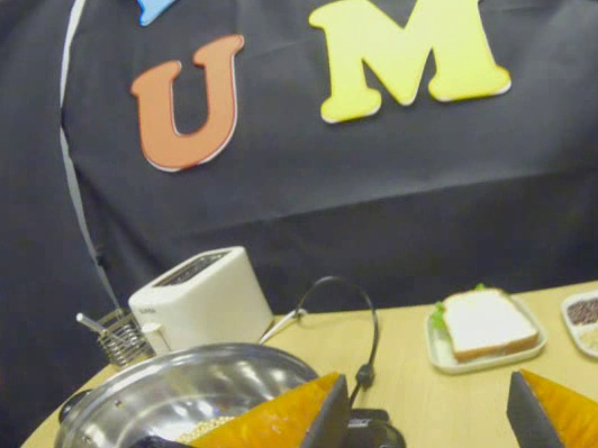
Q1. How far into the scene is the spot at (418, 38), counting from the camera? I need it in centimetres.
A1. About 55.6 cm.

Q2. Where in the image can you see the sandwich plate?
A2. (483, 325)

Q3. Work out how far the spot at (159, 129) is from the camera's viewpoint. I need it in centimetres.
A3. Around 78.1 cm.

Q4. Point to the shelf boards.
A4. I don't see the shelf boards anywhere in the frame.

